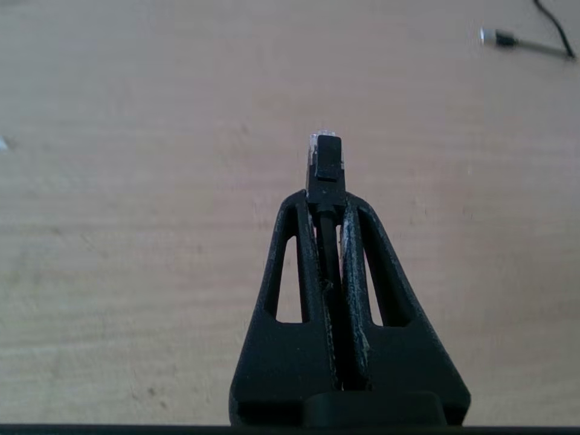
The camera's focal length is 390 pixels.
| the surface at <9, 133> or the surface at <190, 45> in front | surface at <9, 133> |
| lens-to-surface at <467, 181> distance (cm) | 26.2 |
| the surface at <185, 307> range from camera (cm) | 17.8 |
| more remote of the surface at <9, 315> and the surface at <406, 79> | surface at <406, 79> |
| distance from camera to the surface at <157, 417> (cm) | 15.6 |
